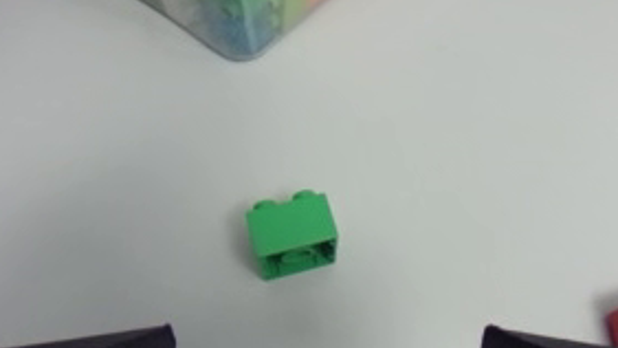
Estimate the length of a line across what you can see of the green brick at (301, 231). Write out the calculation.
True span ≈ 3.3 cm
Endpoints: (249, 245), (334, 223)
Span in the image = √((334 - 249)² + (245 - 223)²) = 88 px
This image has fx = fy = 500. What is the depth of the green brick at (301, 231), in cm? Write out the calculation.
Distance from the camera = focal length · true span / span in the image = 500 · 3.3 / 88 = 18.8 cm
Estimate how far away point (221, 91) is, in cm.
24.9
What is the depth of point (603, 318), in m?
0.205
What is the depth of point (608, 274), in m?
0.214
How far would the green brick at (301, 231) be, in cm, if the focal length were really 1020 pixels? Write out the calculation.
Distance from the camera = focal length · true span / span in the image = 1020 · 3.3 / 88 = 38.2 cm
